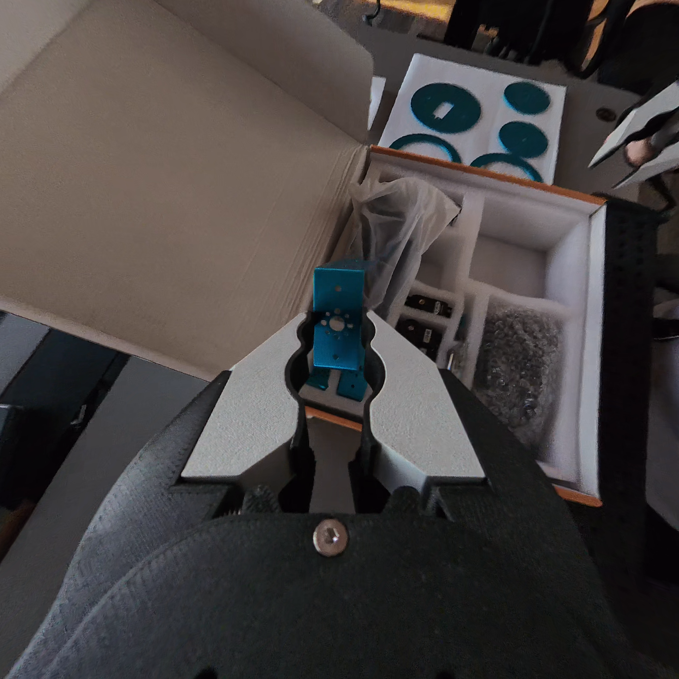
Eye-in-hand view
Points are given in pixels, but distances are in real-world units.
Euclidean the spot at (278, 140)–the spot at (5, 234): 24.7 cm
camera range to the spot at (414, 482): 6.4 cm
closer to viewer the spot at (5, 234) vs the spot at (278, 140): the spot at (5, 234)
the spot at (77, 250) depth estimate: 22.3 cm
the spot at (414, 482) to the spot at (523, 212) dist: 40.8 cm
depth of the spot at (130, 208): 24.2 cm
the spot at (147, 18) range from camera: 27.5 cm
